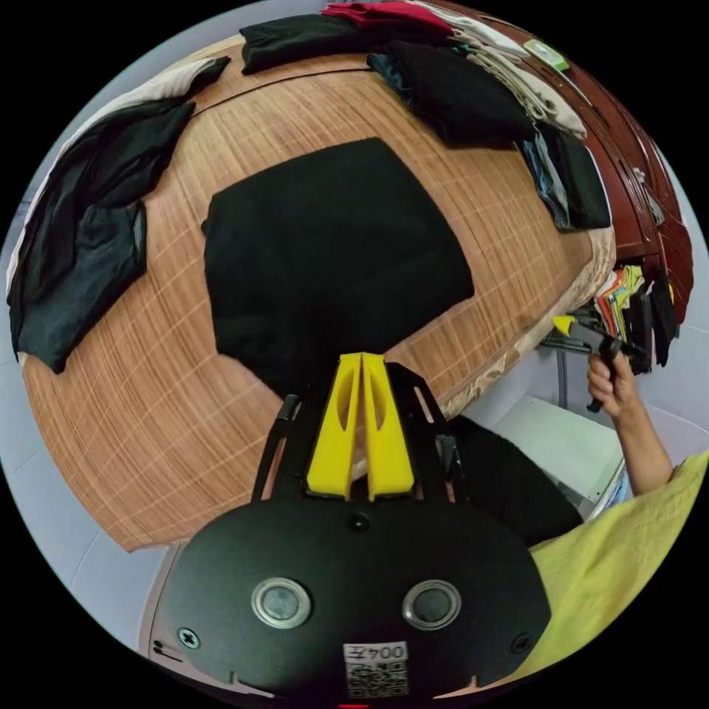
Q1. What's farther from the viewpoint: point [477, 374] or point [281, 251]?
A1. point [477, 374]

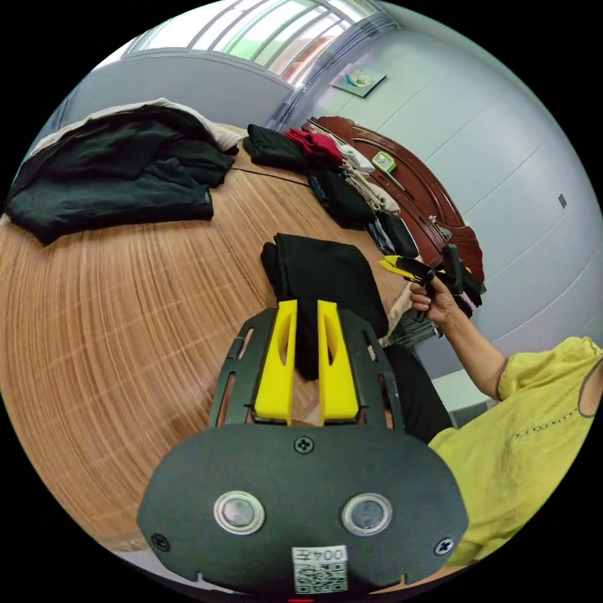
Q2. What's farther from the viewpoint: point [196, 228] or point [358, 221]?
A2. point [358, 221]

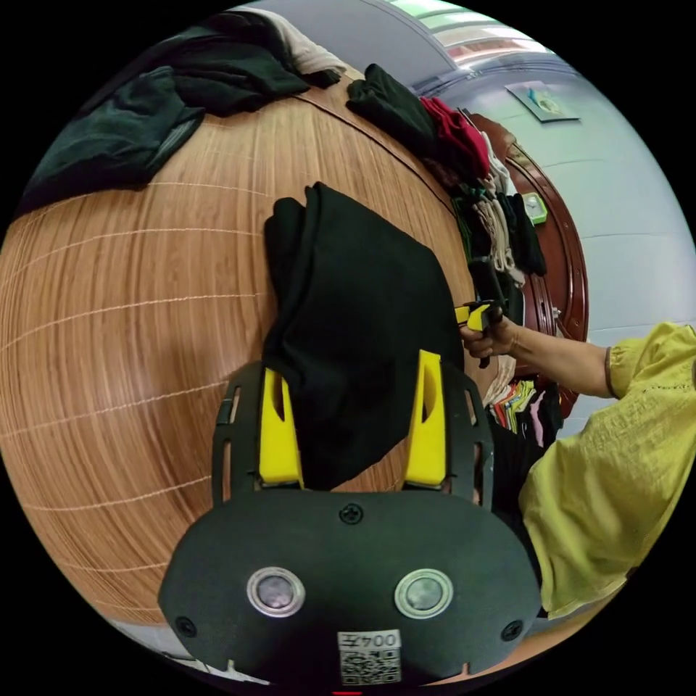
Q3. What's farther from the viewpoint: point [395, 204] or point [501, 254]?
A3. point [501, 254]

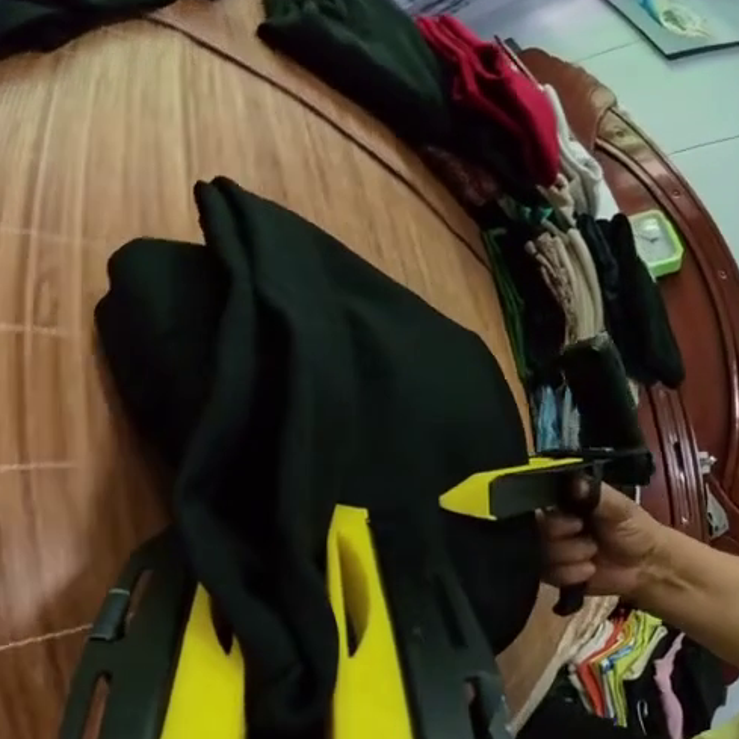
Q4. What's farther from the viewpoint: point [38, 289] or point [59, 618]?
A4. point [38, 289]

